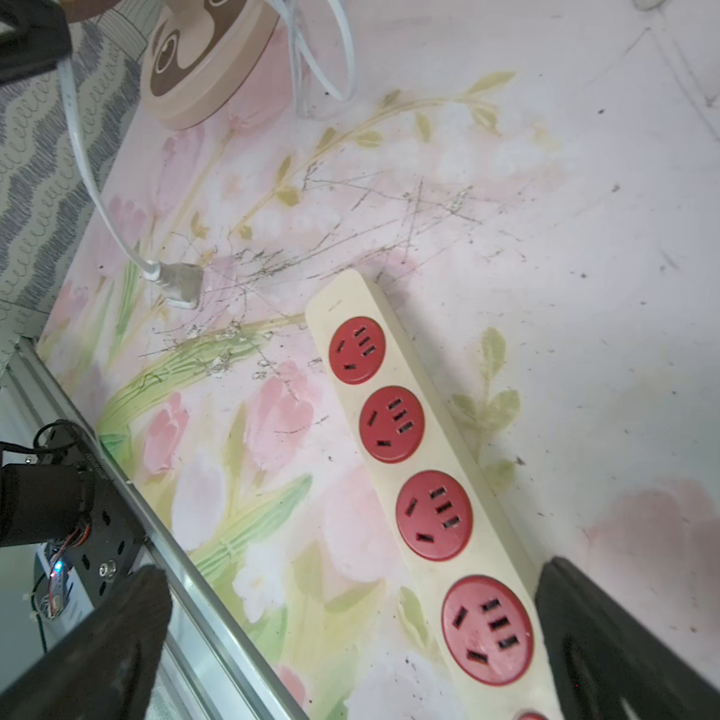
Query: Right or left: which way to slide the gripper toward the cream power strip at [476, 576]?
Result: I'd say right.
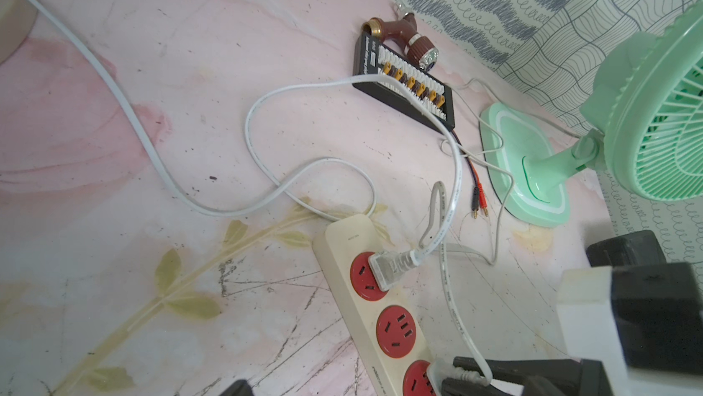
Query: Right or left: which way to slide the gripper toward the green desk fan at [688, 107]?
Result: I'd say right.
